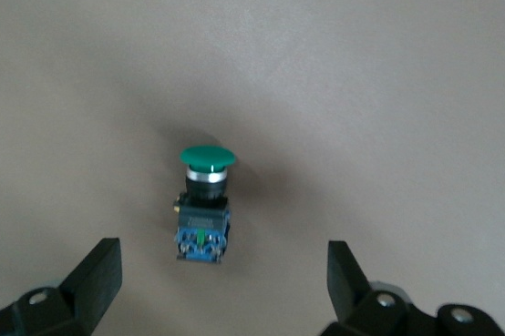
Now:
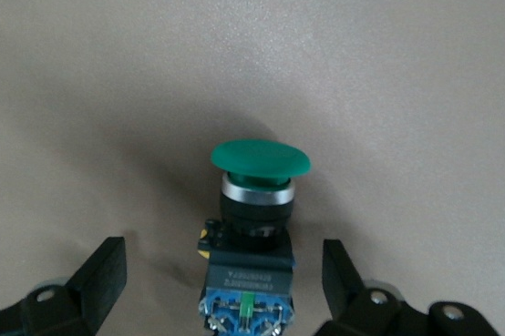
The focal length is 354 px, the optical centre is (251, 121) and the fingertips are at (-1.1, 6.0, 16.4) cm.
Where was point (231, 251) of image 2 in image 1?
[191, 207]
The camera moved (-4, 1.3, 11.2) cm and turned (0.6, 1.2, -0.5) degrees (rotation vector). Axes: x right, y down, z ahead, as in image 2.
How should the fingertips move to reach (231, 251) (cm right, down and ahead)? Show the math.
Same point in image 1: (191, 207)
Lens distortion: small
Without the rotation = (191, 207) rotated by (-0.6, -1.2, 0.5) degrees = (182, 211)
Parallax in x = 182 - 231 = -49 px
Pixels from centre = 182 - 251 = -69 px
Depth = (focal length * move right - pixels from centre * move ahead) / parallax = (354 * (-4) - (-69) * 11.2) / (-49) = (-1416 - (-772.8)) / (-49) = -643.2 / (-49) = 13.1 cm
Right of the camera = (x - centre x) * depth / focal length = (231 - 251) * 13.1 / 354 = -0.7 cm
Down from the camera = (y - centre y) * depth / focal length = (251 - 121) * 13.1 / 354 = 4.8 cm
From the fingertips = (right, down, depth) - fingertips = (-0.7, 4.8, 13.1) - (-1.1, 6.0, 16.4) = (0.4, -1.2, -3.3) cm
Would the fingertips close on that exact spot? maybe
